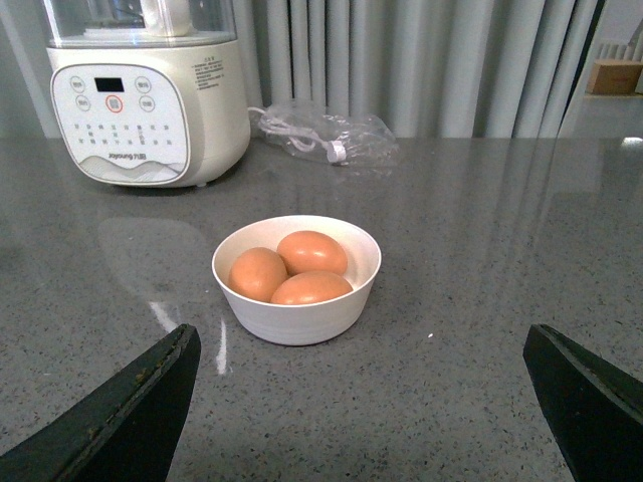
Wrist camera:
The egg at (x=257, y=271) within 4.2 inches of the fingers' ends? Yes or no?
no
What lateral offset do the fingertips have to make up to be aligned with the white appliance? I need it in inches.
7.5 inches left
Is the white bowl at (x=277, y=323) left or right of the gripper, and by how much? I need it in inches.
1.4 inches left
How much reach is still needed along the approach axis to get level with the white appliance? I need it in inches.
14.2 inches
Measured only along the gripper's pointing direction, how far away from the fingertips is the white bowl? I need it in inches.
4.5 inches
